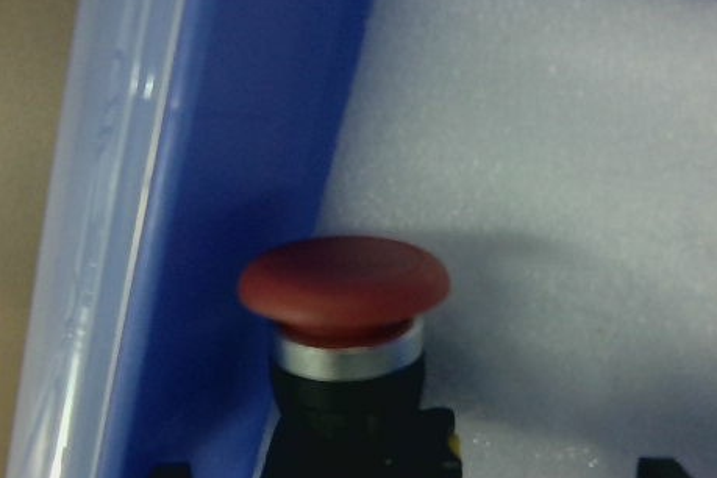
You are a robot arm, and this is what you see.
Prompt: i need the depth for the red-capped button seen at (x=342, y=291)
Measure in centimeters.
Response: Close to 12.3 centimeters.

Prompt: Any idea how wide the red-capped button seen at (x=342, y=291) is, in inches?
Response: Somewhere near 1.5 inches.

